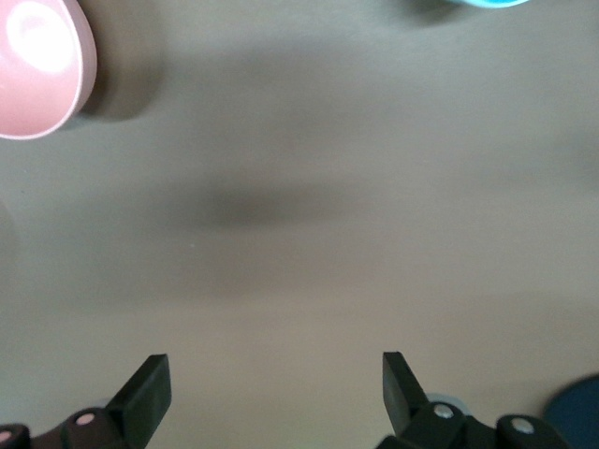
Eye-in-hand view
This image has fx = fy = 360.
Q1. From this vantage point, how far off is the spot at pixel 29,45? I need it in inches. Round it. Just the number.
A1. 12

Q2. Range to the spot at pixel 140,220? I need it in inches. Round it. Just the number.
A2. 15

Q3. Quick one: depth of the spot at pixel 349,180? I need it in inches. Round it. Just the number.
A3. 13

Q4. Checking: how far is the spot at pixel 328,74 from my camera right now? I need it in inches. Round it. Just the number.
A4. 12

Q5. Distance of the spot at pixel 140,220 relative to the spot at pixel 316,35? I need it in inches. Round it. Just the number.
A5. 10

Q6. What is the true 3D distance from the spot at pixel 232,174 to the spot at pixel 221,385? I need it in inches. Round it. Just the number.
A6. 12

